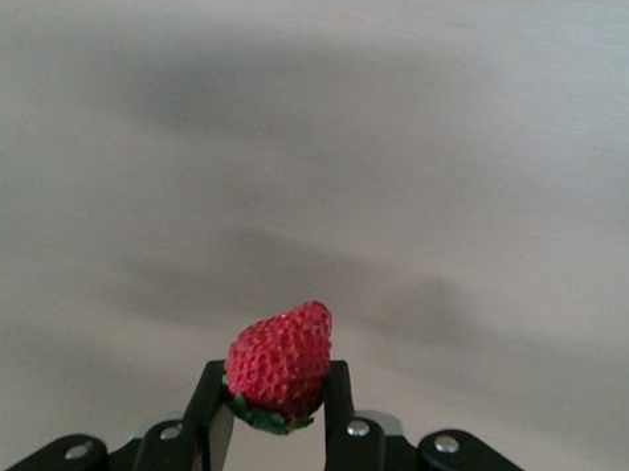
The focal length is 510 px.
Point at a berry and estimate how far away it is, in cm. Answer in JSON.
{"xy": [281, 361], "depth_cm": 13.2}
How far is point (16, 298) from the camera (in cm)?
26.1
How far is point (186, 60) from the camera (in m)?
0.21
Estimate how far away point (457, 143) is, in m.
0.19
